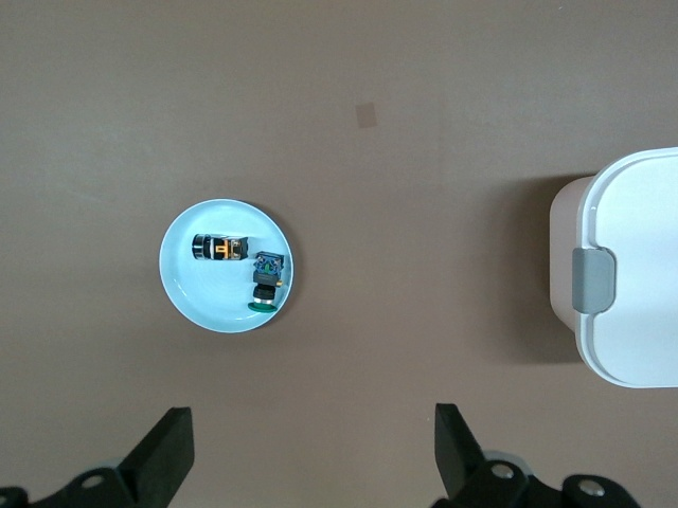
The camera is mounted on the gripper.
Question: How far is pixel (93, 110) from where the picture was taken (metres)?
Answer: It's about 0.548 metres away.

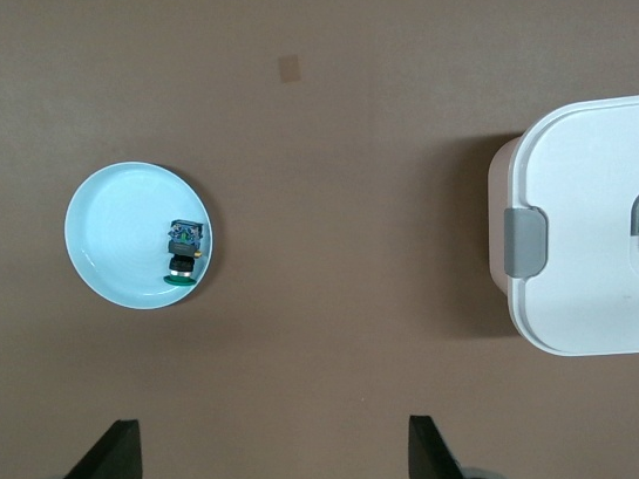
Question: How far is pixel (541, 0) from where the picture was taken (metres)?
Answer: It's about 0.526 metres away.

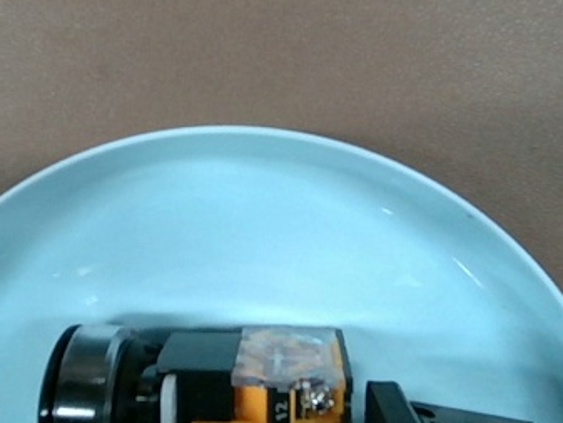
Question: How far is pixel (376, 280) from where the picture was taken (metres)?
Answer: It's about 0.165 metres away.

